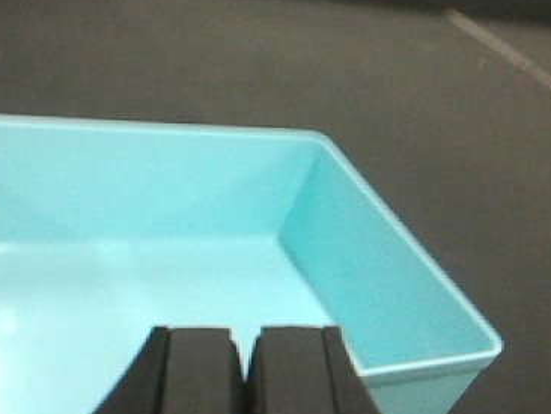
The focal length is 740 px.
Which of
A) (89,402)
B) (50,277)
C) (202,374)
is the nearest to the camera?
(202,374)

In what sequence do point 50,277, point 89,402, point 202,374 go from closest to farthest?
point 202,374, point 89,402, point 50,277

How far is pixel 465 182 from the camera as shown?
89.4cm

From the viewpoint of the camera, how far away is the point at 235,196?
1.932 feet

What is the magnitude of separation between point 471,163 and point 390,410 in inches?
22.36

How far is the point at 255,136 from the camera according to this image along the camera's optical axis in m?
0.553

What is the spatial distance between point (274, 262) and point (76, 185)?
0.185 metres

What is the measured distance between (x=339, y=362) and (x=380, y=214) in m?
0.448

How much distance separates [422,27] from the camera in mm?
1360

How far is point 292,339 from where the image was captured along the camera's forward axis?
0.105 m

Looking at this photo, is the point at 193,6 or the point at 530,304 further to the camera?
the point at 193,6

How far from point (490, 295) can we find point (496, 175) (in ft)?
0.885

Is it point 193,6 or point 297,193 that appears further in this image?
point 193,6

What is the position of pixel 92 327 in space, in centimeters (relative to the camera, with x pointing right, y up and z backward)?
(-12.4, -8.1, -50.4)

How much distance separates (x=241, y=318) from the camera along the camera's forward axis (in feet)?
1.825

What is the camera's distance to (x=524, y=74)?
130.0cm

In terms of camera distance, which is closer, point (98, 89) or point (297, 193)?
point (297, 193)

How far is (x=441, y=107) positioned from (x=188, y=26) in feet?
1.246

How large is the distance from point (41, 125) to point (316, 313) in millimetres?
252

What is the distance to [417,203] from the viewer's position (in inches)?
31.96

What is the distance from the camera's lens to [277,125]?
0.842 metres

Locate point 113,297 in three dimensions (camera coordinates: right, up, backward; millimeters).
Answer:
(-115, -64, -530)

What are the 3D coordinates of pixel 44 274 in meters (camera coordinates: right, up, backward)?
(-0.164, -0.048, -0.526)
